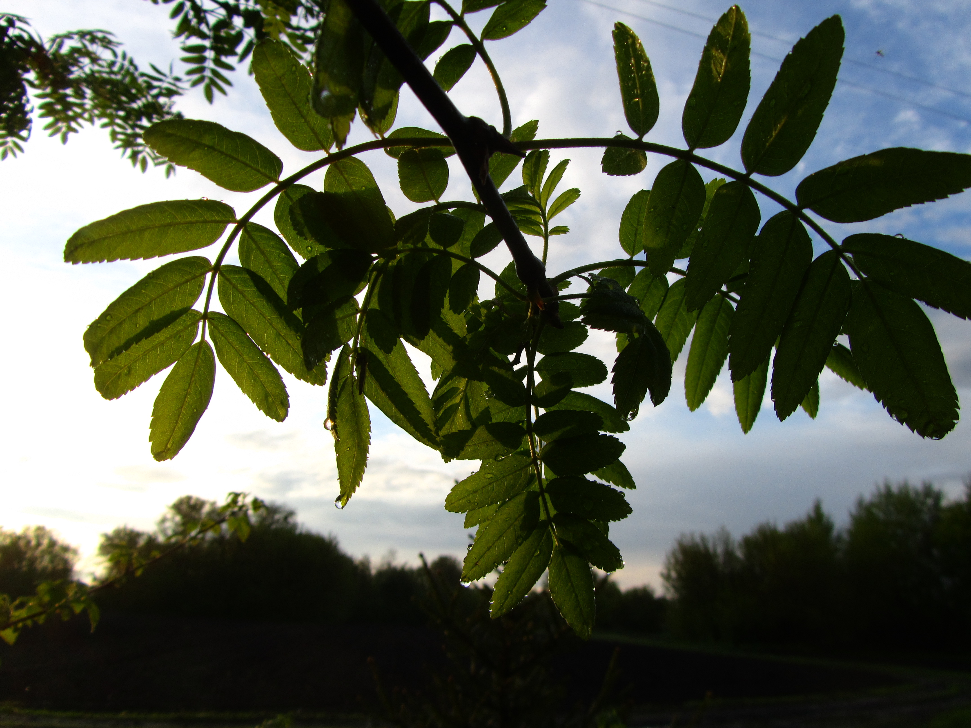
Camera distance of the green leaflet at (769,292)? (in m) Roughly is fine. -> 0.16 meters
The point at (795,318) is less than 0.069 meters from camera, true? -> no
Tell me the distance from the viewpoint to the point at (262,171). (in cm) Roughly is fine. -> 17 centimeters
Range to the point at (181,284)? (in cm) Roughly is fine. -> 18 centimeters
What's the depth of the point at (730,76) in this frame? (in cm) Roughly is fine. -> 16 centimeters
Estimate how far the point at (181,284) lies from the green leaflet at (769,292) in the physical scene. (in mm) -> 151 millimeters
